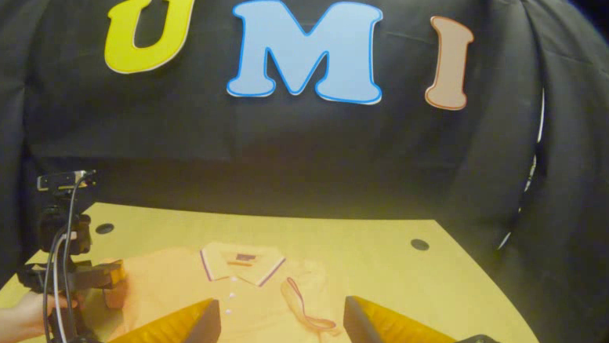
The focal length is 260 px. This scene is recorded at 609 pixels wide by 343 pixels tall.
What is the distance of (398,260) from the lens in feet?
1.747

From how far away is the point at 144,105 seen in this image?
20.61 inches

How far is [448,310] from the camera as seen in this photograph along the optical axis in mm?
366

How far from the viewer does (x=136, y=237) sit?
0.484m

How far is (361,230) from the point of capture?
2.147ft

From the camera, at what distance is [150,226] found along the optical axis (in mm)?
537

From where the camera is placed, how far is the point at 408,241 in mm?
617

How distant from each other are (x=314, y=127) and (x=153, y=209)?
518mm

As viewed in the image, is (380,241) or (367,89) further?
(380,241)

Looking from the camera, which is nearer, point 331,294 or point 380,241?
point 331,294

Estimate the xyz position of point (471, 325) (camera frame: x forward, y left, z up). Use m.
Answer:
(0.316, -0.346, -0.324)

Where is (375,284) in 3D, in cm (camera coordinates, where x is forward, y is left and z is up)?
(44.8, -15.2, -25.5)

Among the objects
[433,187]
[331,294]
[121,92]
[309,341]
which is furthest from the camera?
[433,187]

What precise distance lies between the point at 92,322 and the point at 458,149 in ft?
3.225

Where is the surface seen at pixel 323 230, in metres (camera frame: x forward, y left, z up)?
(0.637, -0.051, -0.173)

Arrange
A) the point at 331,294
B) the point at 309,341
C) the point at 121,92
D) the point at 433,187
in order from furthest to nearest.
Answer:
the point at 433,187, the point at 121,92, the point at 331,294, the point at 309,341

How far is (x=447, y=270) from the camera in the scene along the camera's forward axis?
1.613ft

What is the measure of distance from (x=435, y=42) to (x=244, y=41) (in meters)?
0.473

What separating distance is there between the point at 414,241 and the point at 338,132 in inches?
15.25

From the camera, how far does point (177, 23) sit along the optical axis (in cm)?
45.4

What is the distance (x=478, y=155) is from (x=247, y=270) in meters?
0.732

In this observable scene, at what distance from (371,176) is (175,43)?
63.5 centimetres

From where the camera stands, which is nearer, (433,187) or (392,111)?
(392,111)
